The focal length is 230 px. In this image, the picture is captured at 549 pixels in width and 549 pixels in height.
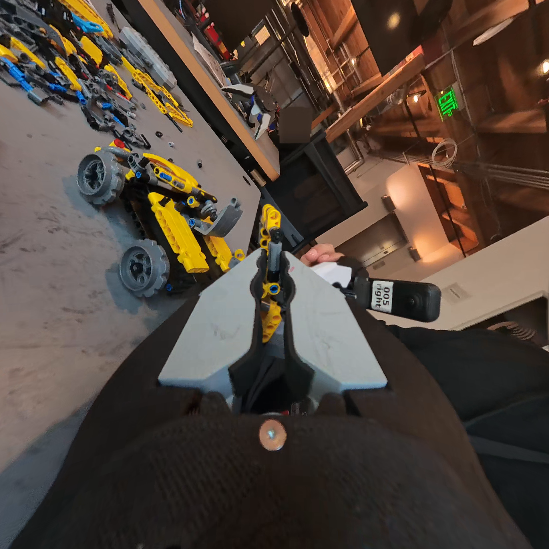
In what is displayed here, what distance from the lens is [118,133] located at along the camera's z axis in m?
0.252

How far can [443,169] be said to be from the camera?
13.588ft

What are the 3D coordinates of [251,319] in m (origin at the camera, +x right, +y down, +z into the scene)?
(-0.008, 0.016, 0.084)

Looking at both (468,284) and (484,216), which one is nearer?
(468,284)

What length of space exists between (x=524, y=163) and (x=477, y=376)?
4.497 m

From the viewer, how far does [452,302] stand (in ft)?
8.155

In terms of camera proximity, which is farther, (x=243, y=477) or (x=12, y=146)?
(x=12, y=146)

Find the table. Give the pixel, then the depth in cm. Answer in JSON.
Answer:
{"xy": [44, 297], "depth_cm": 12.0}

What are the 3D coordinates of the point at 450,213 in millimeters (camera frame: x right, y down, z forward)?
(3731, -1302, 4891)

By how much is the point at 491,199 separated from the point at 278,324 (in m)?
5.057

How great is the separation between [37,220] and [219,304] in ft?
0.450

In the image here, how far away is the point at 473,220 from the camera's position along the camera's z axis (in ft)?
13.432

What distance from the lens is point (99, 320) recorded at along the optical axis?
0.446 feet

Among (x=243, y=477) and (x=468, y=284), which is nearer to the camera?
(x=243, y=477)

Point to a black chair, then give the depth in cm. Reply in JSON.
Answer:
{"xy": [312, 184], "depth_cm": 119.2}

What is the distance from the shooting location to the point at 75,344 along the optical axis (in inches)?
4.72

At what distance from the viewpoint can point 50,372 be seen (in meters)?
0.106

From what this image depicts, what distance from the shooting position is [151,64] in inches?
17.45

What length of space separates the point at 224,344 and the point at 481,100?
503.4cm
